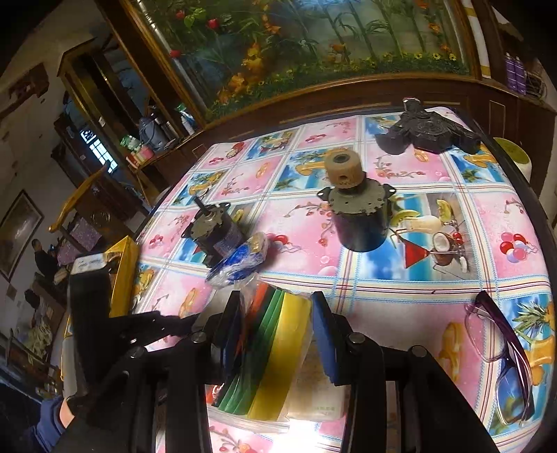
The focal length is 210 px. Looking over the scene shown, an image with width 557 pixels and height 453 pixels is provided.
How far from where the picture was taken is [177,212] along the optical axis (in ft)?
1.548

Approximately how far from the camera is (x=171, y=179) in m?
1.683

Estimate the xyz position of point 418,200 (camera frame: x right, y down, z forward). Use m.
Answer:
(0.178, -0.050, 0.219)

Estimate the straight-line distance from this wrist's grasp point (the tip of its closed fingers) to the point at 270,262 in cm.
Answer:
12.8

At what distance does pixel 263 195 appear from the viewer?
35.6cm

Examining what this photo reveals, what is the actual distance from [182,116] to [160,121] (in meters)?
0.279

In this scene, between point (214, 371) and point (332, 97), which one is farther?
point (332, 97)

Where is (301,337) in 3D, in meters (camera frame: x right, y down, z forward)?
(0.015, 0.054, 0.110)

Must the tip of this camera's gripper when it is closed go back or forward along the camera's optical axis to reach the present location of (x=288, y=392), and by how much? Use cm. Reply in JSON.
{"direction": "back", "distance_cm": 3.6}

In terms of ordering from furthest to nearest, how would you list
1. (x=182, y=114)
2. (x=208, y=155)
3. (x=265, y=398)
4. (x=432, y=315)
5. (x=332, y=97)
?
(x=182, y=114) > (x=332, y=97) > (x=208, y=155) > (x=432, y=315) > (x=265, y=398)

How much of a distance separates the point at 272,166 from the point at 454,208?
338mm

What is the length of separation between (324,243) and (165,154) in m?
1.649

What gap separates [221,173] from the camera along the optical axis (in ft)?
1.675

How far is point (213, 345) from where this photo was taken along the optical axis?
0.242ft

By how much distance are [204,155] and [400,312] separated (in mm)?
668

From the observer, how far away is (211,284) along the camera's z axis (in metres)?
0.239

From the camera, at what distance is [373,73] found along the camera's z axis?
30.46 inches

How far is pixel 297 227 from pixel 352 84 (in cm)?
103.4

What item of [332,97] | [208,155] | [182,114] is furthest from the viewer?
[182,114]

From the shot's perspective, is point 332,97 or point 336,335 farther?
point 332,97

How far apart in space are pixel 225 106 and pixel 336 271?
4.768 ft

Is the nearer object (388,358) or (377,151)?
(388,358)

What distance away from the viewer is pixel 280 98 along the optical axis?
1.036 metres

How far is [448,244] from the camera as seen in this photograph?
0.168m

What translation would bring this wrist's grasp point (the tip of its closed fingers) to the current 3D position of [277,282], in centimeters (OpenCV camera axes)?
(0.2, 0.9, 10.4)

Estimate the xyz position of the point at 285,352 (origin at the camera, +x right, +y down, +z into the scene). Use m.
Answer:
(0.005, 0.060, 0.104)

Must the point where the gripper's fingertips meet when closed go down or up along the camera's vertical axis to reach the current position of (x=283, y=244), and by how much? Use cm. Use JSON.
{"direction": "up", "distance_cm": 3.2}
